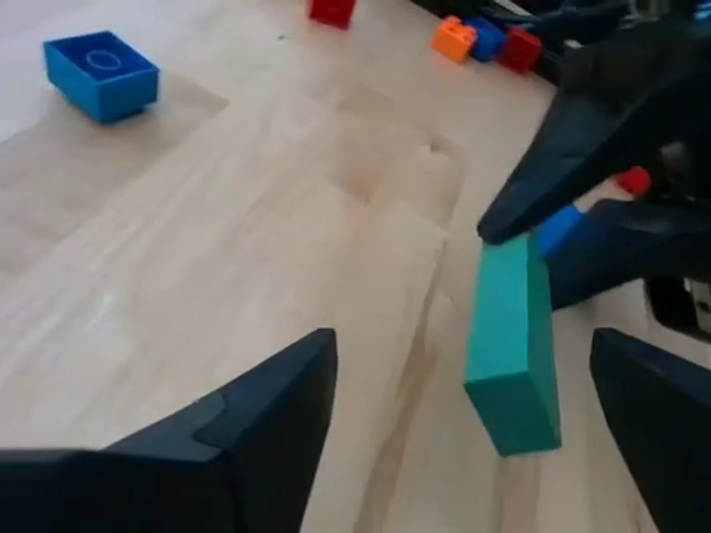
Question: Which half of the picture (right or left) would you mask so that the smaller blue brick at x=492, y=37 disappears?
Answer: right

Question: After turning this image 90 degrees to the left, is the smaller blue brick at x=492, y=37 in the top or bottom half?
Answer: top

Question: With view-space z negative in front of the camera, would the smaller blue brick at x=492, y=37 or the blue block at x=101, y=73 have a z of greater magnitude? Answer the smaller blue brick at x=492, y=37 or the blue block at x=101, y=73.
Answer: the smaller blue brick

